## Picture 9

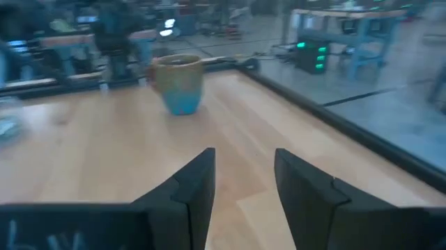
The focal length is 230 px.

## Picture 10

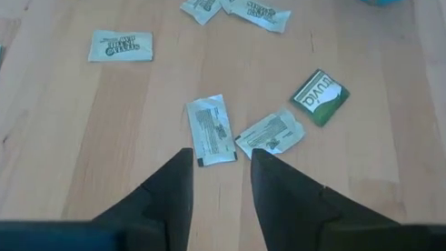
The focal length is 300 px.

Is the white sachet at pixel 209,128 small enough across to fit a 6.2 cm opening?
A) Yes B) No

A

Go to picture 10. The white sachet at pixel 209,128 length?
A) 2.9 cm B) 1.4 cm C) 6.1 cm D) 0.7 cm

C

